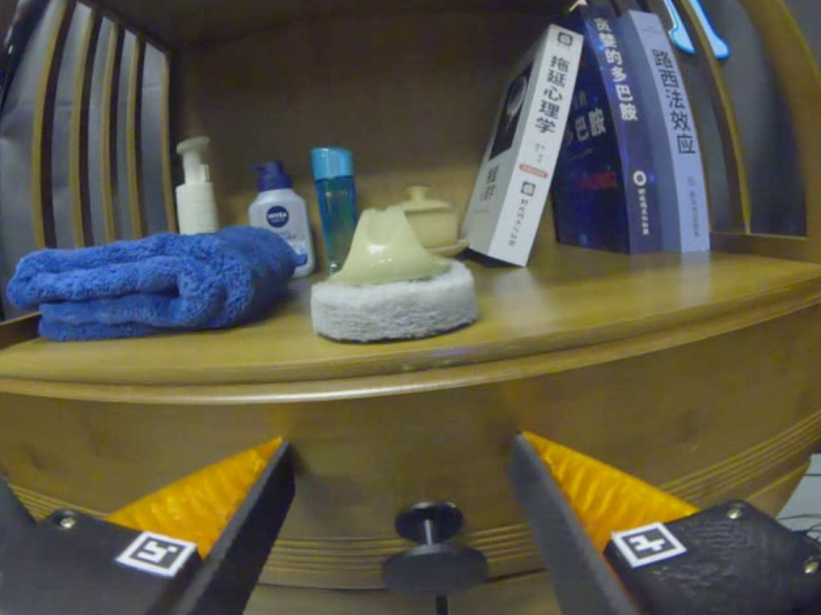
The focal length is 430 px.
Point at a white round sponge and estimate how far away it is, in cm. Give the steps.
Position in the image: (424, 306)
Opposite edges: (312, 319), (474, 293)
Size in the image = √((474 - 312)² + (319 - 293)²) = 164 px
Actual size ≈ 6.8 cm
Distance from the camera = focal length · actual size / size in the image = 430 · 6.8 / 164 = 17.8 cm
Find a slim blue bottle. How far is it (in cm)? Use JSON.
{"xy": [331, 158], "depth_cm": 39.0}
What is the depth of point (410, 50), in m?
0.457
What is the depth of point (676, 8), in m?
0.229
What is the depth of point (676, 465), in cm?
14.5
